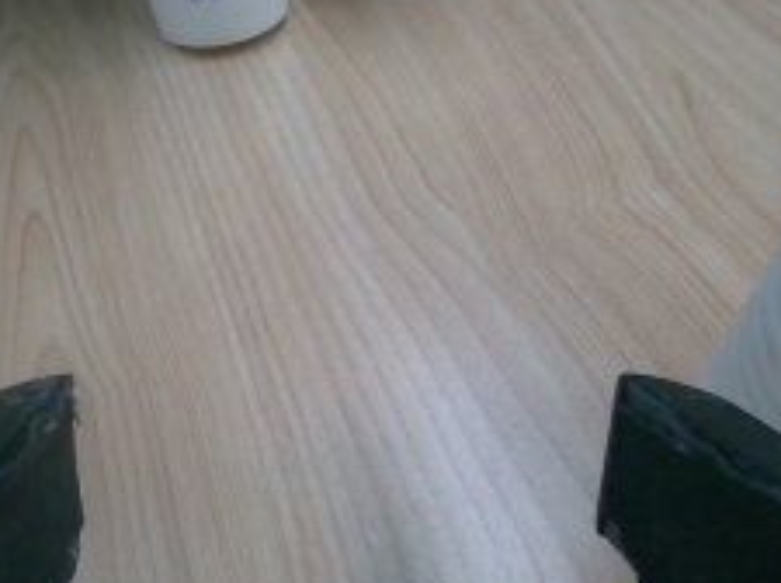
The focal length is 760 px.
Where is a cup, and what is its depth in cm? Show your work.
Location: (216, 5)
Edges: (150, 6), (286, 6)
Size in pixels = 286 - 150 = 136 px
Physical size ≈ 5.2 cm
Distance = focal length * physical size / size in pixels = 760 * 5.2 / 136 = 29.1 cm
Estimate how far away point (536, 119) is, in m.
0.253
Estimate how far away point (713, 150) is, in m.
0.236
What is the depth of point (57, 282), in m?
0.237
